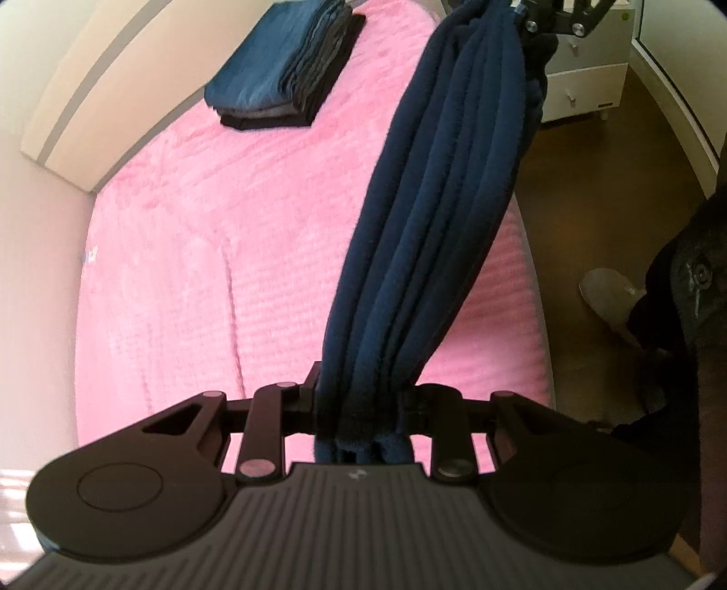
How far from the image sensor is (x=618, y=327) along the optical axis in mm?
630

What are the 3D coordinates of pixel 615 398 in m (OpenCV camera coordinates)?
(0.671, 0.282, 0.649)

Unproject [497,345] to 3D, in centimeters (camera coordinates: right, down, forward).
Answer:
(16.3, 6.4, 36.4)

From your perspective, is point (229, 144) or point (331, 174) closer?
point (331, 174)

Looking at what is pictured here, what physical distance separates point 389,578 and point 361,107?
0.638 meters

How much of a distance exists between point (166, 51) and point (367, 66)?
24.34 inches

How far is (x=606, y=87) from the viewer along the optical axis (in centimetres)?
58.3

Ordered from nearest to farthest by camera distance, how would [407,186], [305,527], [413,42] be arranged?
[305,527]
[407,186]
[413,42]

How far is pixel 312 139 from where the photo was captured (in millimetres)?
585

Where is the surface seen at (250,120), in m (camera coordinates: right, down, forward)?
(-0.242, -0.385, 0.662)

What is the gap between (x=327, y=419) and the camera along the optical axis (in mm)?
99

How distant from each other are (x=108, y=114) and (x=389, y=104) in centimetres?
100.1

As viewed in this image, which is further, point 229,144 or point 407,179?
point 229,144

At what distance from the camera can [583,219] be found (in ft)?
2.492

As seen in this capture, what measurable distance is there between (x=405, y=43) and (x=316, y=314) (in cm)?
55.9

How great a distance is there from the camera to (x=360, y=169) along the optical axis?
517mm

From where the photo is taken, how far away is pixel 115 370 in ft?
2.653

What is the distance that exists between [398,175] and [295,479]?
0.079 metres

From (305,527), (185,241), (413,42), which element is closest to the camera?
(305,527)

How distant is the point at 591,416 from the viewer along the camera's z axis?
66.9 centimetres

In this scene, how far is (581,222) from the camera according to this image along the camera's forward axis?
29.98 inches

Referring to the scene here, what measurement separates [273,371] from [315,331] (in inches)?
3.95

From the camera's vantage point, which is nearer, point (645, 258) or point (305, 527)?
point (305, 527)
